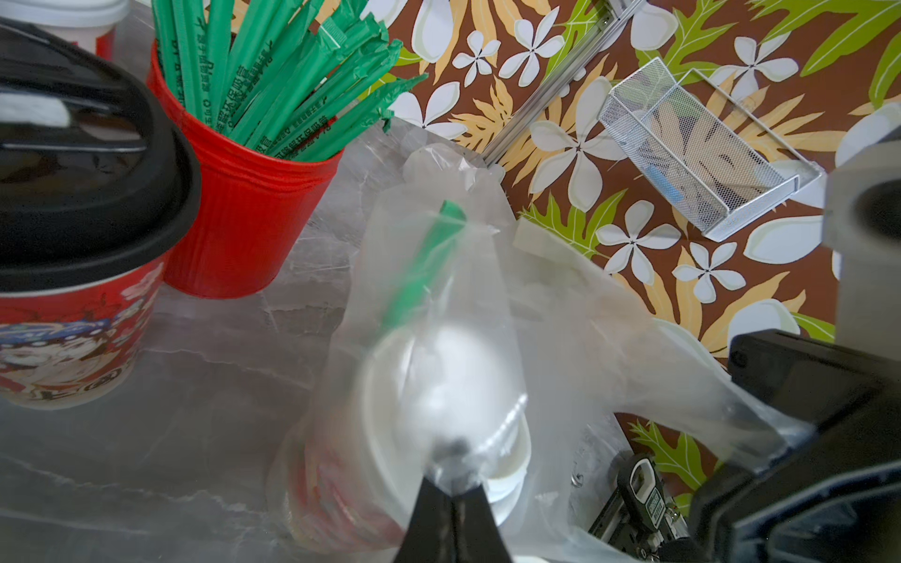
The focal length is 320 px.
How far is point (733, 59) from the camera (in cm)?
52.4
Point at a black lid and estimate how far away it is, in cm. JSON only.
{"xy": [98, 163], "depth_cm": 9.5}
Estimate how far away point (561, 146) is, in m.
0.737
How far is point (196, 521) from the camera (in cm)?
19.6
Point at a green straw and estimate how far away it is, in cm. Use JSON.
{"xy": [170, 59], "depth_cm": 16.8}
